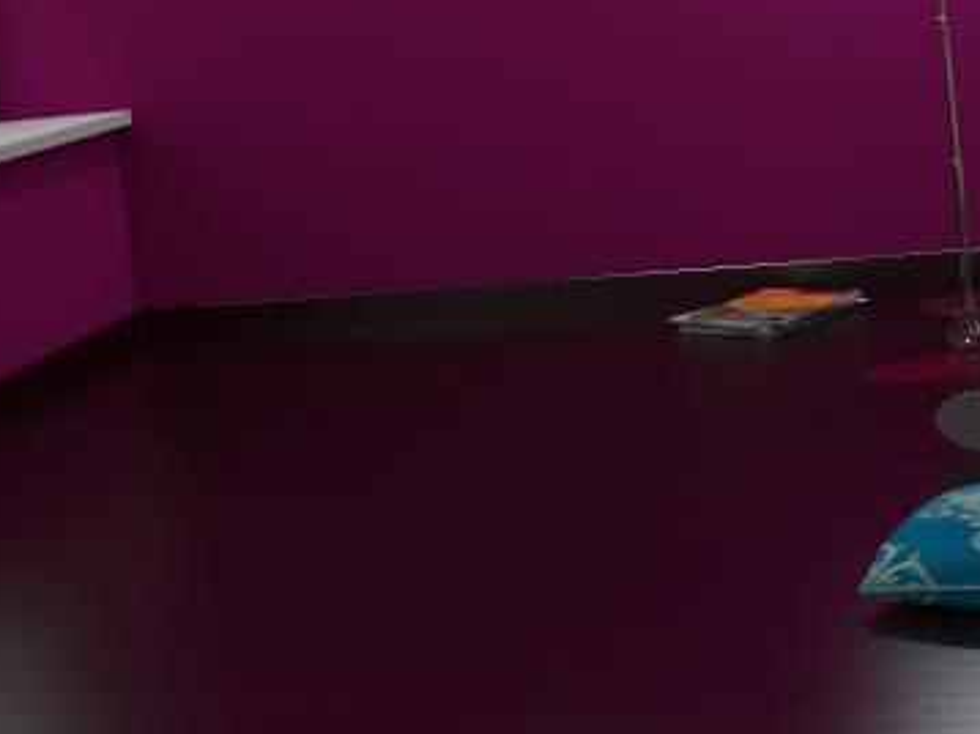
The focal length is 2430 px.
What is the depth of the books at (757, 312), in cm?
475.7
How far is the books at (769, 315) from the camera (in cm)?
475.4
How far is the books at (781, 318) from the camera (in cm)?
475.2
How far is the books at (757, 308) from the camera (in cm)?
474.7
